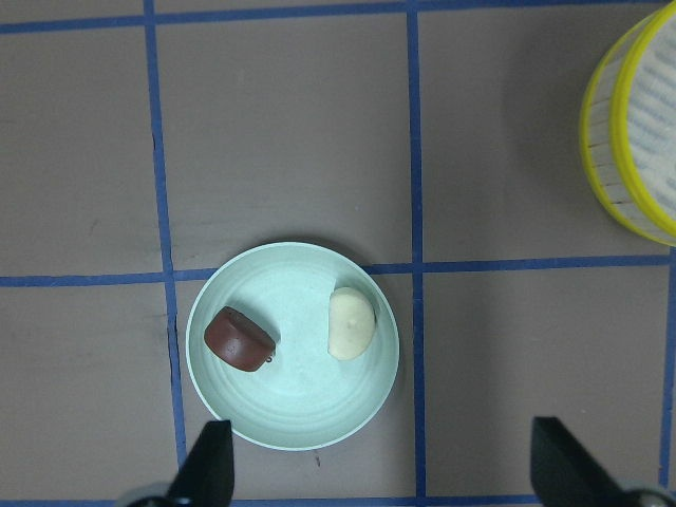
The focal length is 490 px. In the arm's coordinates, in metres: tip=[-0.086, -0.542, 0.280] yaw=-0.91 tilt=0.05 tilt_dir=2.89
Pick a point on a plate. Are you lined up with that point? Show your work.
Plate: pixel (306, 400)
Spot straight below the gripper: (367, 276)
Error right in the picture ≈ -0.059 m
Error up in the picture ≈ -0.129 m
Picture right, in the arm's axes = (cos(yaw), sin(yaw)) = (cos(-0.91), sin(-0.91)) = (0.614, -0.790)
Picture up, in the arm's axes = (-sin(yaw), cos(yaw)) = (0.790, 0.614)
Move = error right * picture right + error up * picture up = -0.059 * (0.614, -0.790) + (-0.129) * (0.790, 0.614) = (-0.138, -0.033) m
Goal = tip + move = (-0.086, -0.542) + (-0.138, -0.033) = (-0.224, -0.575) m
Distance to move = sqrt((-0.138)^2 + (-0.033)^2) = 0.142 m
Lined up (within 0.02 m)? 0.142 >= 0.02, so no
